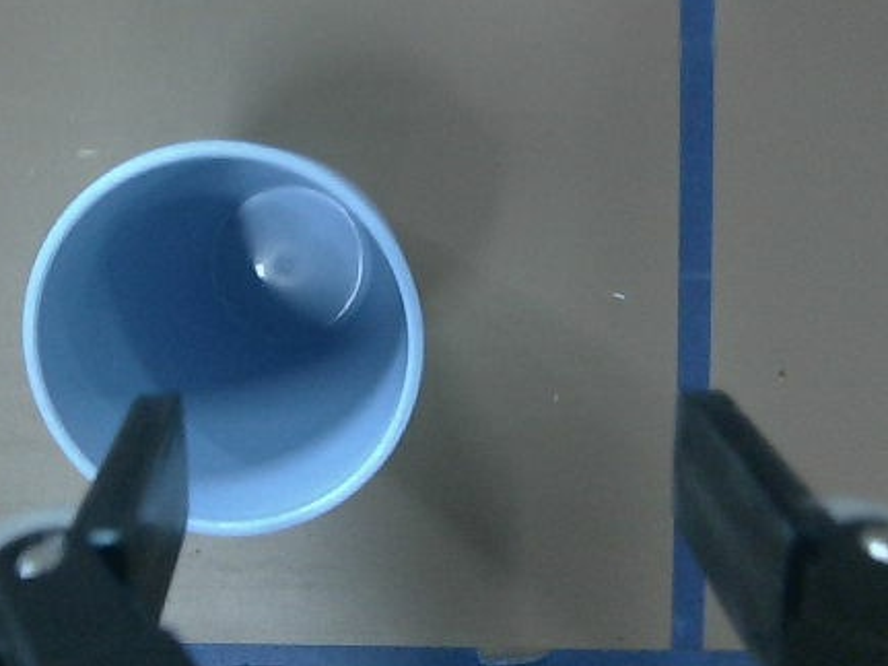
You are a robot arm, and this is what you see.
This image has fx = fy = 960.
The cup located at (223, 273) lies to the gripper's left.
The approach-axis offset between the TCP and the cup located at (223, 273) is 13.0 centimetres.
